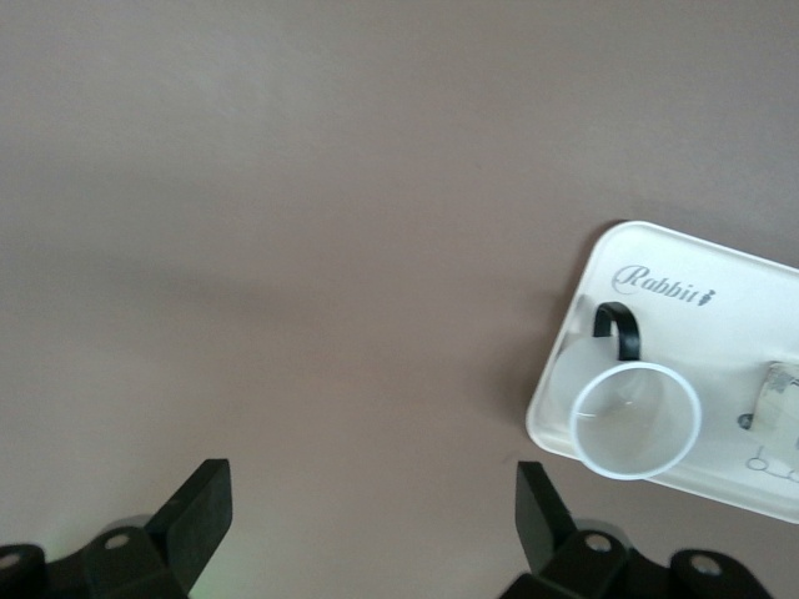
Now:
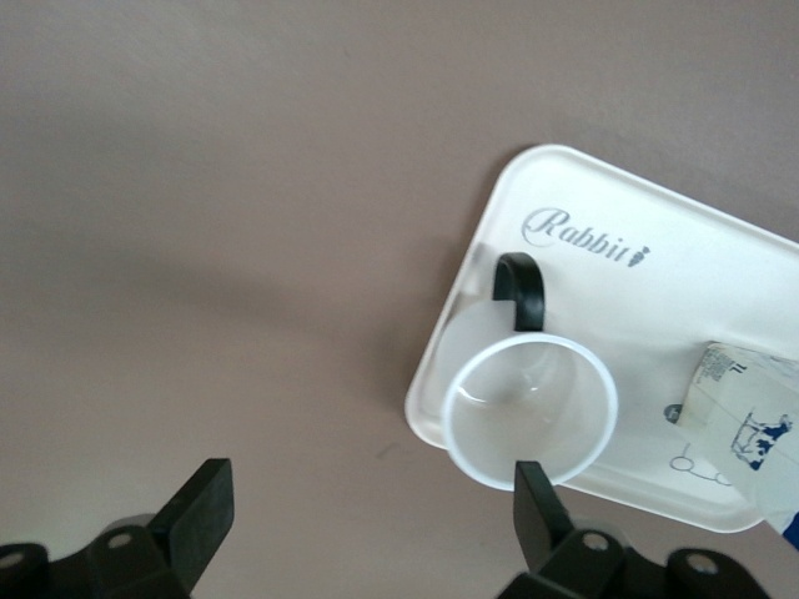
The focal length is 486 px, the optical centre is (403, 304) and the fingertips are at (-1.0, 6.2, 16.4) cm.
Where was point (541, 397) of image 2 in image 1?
[635, 409]
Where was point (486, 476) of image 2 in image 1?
[606, 470]
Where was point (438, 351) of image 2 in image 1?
[552, 377]
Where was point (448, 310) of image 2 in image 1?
[558, 346]
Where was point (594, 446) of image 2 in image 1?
[681, 448]
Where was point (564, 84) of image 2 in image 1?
[640, 176]
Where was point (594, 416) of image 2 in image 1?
[681, 424]
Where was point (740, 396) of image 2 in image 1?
out of view
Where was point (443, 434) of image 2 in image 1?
[566, 442]
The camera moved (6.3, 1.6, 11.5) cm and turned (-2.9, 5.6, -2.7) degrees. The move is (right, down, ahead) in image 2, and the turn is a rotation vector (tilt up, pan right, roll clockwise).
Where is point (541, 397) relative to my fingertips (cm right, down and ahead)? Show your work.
In image 1: (635, 409)
Lens distortion: small
Corrected for the turn = (635, 409) rotated by (2.9, -5.6, 2.7) degrees = (573, 389)
Disparity in x = 573 - 541 = 32 px
Pixels from centre = 573 - 403 = 170 px
Depth = (focal length · move right - pixels from centre · move ahead) / disparity = (486 · 6.3 - 170 · 11.5) / 32 = (3061.8 - 1955) / 32 = 1106.8 / 32 = 34.6 cm
Right of the camera = (x - centre x) · depth / focal length = (541 - 403) · 34.6 / 486 = 9.8 cm
Down from the camera = (y - centre y) · depth / focal length = (397 - 304) · 34.6 / 486 = 6.6 cm
Offset = (right, down, depth) - fingertips = (9.8, 6.6, 34.6) - (-1.0, 6.2, 16.4) = (10.8, 0.4, 18.2) cm
Would closing now pinch that exact spot? no
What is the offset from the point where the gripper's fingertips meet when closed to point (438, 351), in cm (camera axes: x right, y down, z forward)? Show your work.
In image 1: (552, 377)
Lens distortion: small
Corrected for the turn = (552, 377) rotated by (2.9, -5.6, 2.7) degrees = (498, 356)
Disparity in x = 498 - 438 = 60 px
Pixels from centre = 498 - 403 = 95 px
Depth = (focal length · move right - pixels from centre · move ahead) / disparity = (486 · 6.3 - 95 · 11.5) / 60 = (3061.8 - 1092.5) / 60 = 1969.3 / 60 = 32.8 cm
Right of the camera = (x - centre x) · depth / focal length = (438 - 403) · 32.8 / 486 = 2.4 cm
Down from the camera = (y - centre y) · depth / focal length = (351 - 304) · 32.8 / 486 = 3.2 cm
Offset = (right, down, depth) - fingertips = (2.4, 3.2, 32.8) - (-1.0, 6.2, 16.4) = (3.4, -3.0, 16.4) cm
Would closing now pinch that exact spot? no
